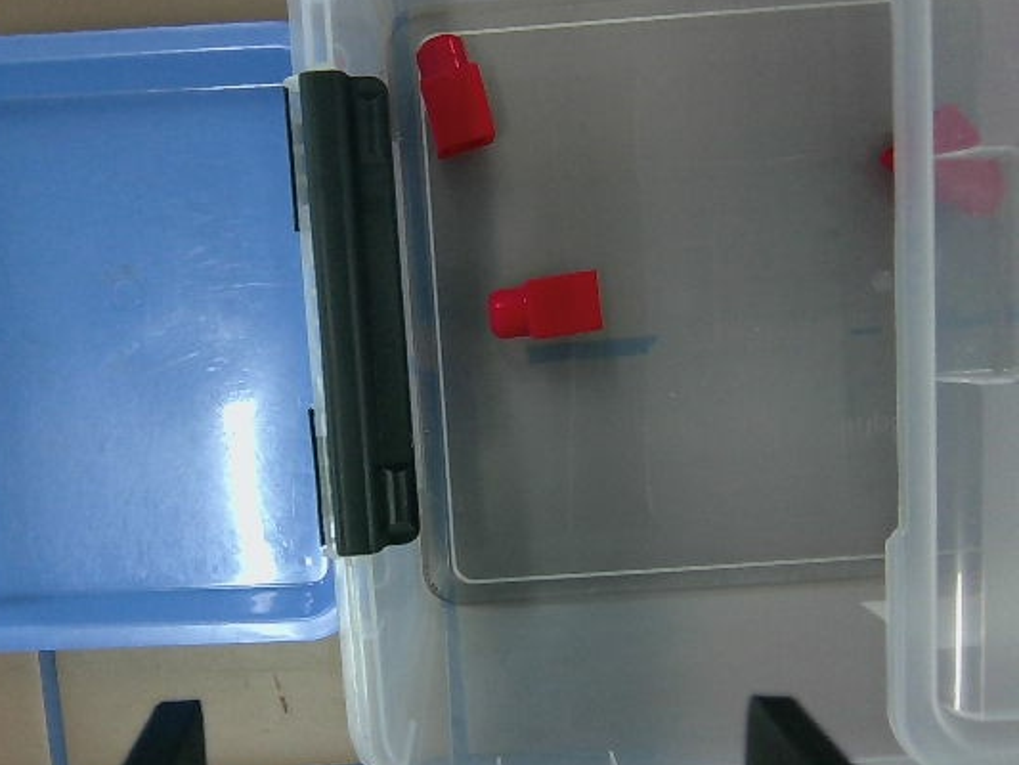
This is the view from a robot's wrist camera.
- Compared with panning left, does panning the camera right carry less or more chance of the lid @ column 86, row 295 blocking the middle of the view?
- Less
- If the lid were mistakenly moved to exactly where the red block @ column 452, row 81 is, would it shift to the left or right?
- Right
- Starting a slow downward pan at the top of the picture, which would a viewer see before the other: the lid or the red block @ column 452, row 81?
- The red block
